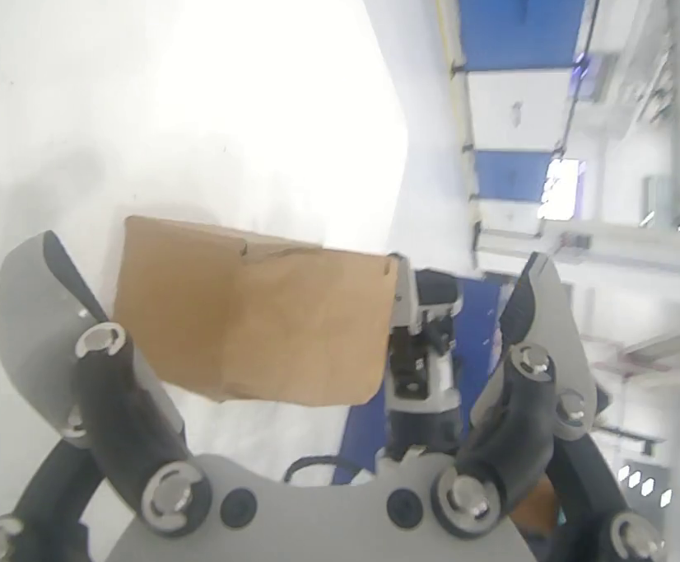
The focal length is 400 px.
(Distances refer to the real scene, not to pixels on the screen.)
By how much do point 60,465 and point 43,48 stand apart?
6.57 inches

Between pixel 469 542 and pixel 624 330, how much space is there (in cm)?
801.1

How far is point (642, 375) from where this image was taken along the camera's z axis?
260.94 inches

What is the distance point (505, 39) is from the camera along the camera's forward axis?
3.21 metres

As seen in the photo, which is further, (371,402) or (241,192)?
(371,402)

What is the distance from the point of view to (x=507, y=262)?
6895 mm

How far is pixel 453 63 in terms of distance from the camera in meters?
3.68

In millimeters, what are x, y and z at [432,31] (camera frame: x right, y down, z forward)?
(771, -2048, 3040)

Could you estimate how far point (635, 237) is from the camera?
18.851ft

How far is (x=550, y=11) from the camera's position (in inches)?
111.65

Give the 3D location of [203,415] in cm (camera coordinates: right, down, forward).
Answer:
(-10.0, 9.9, 29.8)

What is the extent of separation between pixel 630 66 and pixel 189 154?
21.952ft

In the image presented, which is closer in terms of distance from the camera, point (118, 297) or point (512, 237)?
point (118, 297)

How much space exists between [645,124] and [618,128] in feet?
1.72

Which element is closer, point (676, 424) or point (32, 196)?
point (32, 196)

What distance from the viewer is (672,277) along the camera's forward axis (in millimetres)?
5488

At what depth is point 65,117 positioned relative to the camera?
16.4cm
